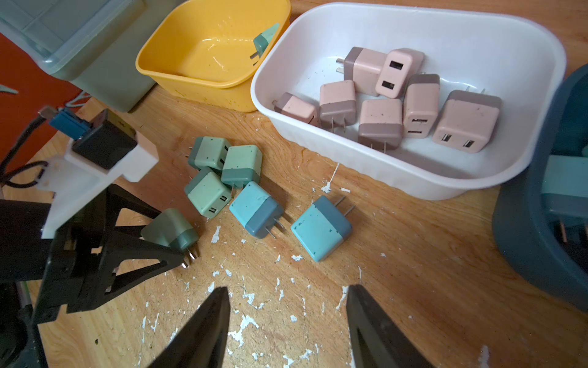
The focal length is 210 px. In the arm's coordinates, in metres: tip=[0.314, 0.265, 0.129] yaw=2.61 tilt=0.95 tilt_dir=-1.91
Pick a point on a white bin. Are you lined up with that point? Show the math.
White bin: pixel (499, 54)
Where the gripper would land, going straight down: (320, 293)
Error right in the picture ≈ 0.182 m
Error up in the picture ≈ 0.185 m
Picture right, in the arm's axes = (cos(yaw), sin(yaw)) = (cos(2.61), sin(2.61)) = (-0.862, 0.507)
Picture up, in the arm's axes = (-sin(yaw), cos(yaw)) = (-0.507, -0.862)
Move = error right × picture right + error up × picture up = 0.182 × (-0.862, 0.507) + 0.185 × (-0.507, -0.862) = (-0.251, -0.067) m
Target = tip + move = (0.314, 0.265) + (-0.251, -0.067) = (0.063, 0.198) m
Distance to move = √((-0.251)² + (-0.067)²) = 0.260 m
Lined up (within 0.02 m)? 0.260 ≥ 0.02, so no
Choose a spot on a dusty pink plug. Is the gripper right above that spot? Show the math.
Dusty pink plug: pixel (291, 106)
Where the gripper would land, going straight down: (320, 293)
Error right in the picture ≈ -0.016 m
Error up in the picture ≈ 0.175 m
Picture right, in the arm's axes = (cos(yaw), sin(yaw)) = (cos(2.61), sin(2.61)) = (-0.862, 0.507)
Picture up, in the arm's axes = (-sin(yaw), cos(yaw)) = (-0.507, -0.862)
Move = error right × picture right + error up × picture up = -0.016 × (-0.862, 0.507) + 0.175 × (-0.507, -0.862) = (-0.075, -0.159) m
Target = tip + move = (0.314, 0.265) + (-0.075, -0.159) = (0.239, 0.106) m
Distance to move = √((-0.075)² + (-0.159)²) = 0.176 m
Lined up (within 0.02 m)? 0.176 ≥ 0.02, so no
